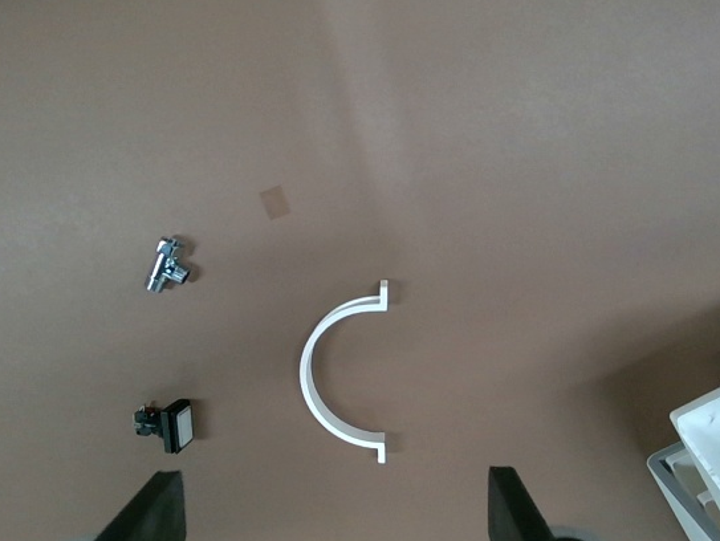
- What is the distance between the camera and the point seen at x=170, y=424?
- The camera's distance to the point seen at x=170, y=424 comes out to 54.5 cm.
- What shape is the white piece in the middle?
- It is a half-ring, like a letter C, with a short straight tab at each end.
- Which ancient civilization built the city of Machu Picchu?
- Machu Picchu was built by the Inca in the fifteenth century.
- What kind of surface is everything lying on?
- The things are on a plain, smooth brownish surface with a small darker patch on it.
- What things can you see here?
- A white curved bracket, a shiny metal fitting, a small black part, a white and grey container, and dark gripper fingers
